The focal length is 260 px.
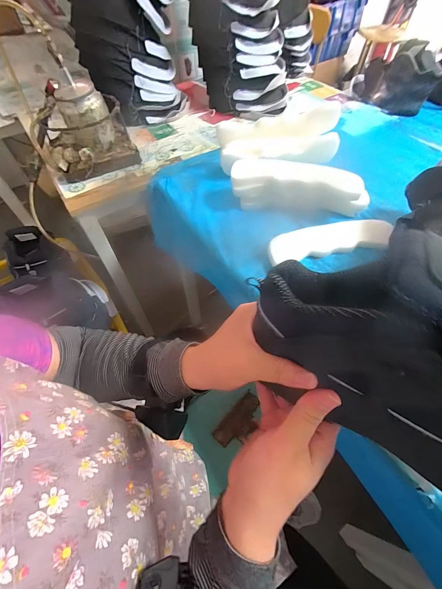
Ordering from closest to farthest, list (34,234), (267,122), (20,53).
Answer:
(267,122)
(34,234)
(20,53)

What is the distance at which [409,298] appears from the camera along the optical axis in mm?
126

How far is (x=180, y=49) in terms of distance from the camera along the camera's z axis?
3.190 ft

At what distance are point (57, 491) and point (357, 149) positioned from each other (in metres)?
0.966

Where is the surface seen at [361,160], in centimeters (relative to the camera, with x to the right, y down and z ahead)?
(40.0, -38.0, 74.9)

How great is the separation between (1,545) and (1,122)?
45.84 inches

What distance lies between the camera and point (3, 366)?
236mm

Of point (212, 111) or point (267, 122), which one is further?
point (212, 111)

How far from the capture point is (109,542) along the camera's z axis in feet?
0.680

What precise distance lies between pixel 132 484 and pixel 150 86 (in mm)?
953

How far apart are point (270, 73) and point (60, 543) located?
1068 millimetres

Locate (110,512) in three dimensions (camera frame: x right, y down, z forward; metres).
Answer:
(-0.095, 0.187, 0.226)

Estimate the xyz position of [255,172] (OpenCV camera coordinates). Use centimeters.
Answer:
(7.6, -26.7, 57.4)

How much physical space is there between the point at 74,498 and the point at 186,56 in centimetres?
125.1

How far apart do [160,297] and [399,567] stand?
90.3 cm

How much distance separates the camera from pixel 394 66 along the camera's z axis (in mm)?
805

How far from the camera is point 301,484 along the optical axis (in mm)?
194

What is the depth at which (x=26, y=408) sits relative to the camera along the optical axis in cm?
21.8

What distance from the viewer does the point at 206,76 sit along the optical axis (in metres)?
0.843

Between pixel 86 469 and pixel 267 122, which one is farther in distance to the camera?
pixel 267 122

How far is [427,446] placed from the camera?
0.594ft

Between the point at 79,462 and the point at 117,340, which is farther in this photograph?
the point at 117,340

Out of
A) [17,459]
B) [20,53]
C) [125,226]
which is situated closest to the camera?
[17,459]
